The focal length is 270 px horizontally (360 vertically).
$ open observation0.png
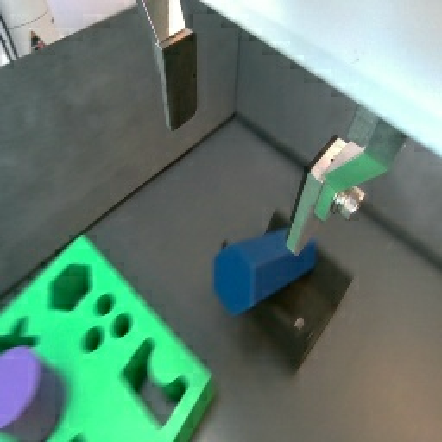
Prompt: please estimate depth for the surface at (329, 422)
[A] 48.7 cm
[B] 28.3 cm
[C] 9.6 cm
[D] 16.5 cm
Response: B

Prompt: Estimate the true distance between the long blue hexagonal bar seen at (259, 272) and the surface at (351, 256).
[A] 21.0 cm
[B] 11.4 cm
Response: A

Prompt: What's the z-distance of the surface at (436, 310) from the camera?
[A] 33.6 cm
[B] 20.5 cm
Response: A

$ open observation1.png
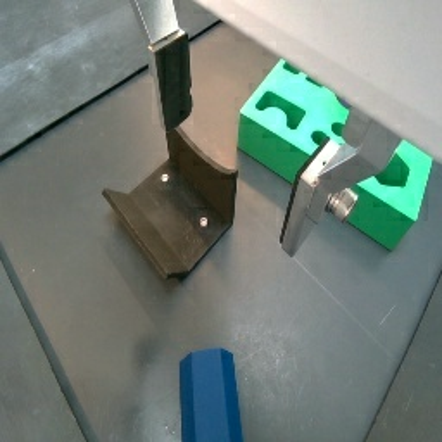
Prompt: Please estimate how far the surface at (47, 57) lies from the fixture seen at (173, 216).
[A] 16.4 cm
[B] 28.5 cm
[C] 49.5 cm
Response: B

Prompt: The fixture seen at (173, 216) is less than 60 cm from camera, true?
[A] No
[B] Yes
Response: B

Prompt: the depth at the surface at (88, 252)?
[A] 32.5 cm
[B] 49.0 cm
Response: A

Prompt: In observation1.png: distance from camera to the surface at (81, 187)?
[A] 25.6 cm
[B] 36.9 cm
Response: B

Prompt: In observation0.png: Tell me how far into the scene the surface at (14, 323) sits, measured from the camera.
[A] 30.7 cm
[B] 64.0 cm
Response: A

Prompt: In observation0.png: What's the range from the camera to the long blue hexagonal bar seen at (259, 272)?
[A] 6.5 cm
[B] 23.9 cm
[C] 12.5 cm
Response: B

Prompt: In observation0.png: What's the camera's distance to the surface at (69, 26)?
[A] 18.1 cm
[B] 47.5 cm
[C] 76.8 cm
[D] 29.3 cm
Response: C

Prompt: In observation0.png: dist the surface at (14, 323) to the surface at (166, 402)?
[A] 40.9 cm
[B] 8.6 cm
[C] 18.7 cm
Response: C

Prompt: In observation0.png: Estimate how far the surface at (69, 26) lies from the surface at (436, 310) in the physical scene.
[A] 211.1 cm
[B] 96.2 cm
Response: B

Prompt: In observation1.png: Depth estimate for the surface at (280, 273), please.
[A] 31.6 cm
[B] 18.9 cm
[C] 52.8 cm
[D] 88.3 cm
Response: A

